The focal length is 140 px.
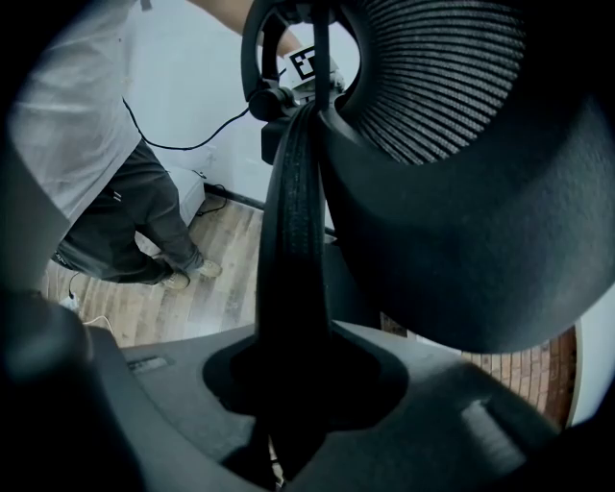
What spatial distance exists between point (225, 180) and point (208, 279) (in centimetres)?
74.8

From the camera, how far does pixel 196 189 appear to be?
2.740 feet

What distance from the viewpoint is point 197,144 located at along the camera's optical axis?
0.71 m

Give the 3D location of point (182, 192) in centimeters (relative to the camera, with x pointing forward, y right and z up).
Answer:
(72.0, -80.4, 33.1)

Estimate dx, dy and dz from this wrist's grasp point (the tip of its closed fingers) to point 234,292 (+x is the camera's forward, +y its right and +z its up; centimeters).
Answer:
(79.9, -49.9, -27.4)

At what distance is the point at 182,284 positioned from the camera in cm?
74.9

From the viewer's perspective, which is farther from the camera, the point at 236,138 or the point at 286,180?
the point at 236,138

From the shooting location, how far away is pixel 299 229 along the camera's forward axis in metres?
0.07

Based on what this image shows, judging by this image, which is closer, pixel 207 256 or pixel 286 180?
pixel 286 180

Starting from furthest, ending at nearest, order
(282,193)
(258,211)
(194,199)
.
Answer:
(258,211) > (194,199) > (282,193)

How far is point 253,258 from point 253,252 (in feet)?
0.18

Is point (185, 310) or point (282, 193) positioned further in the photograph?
point (185, 310)

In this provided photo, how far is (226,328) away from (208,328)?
11.7 centimetres

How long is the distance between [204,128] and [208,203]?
59.1 centimetres

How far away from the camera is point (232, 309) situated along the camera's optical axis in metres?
0.85

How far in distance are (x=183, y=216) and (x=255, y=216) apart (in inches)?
22.55

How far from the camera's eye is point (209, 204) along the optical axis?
105.1 cm

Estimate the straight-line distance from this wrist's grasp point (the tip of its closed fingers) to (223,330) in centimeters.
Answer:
98.6

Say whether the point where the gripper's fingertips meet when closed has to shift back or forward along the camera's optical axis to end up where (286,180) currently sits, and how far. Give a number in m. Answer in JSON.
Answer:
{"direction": "back", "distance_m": 0.028}

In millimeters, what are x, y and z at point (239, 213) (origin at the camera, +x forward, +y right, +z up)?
(1160, -592, 265)

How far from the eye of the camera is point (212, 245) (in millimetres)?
957

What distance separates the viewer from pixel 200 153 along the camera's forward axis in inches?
30.10

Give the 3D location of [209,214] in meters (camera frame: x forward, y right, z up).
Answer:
(1.031, -0.800, 0.243)

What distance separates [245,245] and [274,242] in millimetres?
1112

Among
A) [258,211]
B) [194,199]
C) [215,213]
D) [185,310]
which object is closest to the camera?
[185,310]

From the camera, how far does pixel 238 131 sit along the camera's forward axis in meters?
0.69

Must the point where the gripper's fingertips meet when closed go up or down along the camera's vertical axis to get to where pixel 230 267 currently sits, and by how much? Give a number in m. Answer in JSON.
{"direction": "down", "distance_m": 0.110}
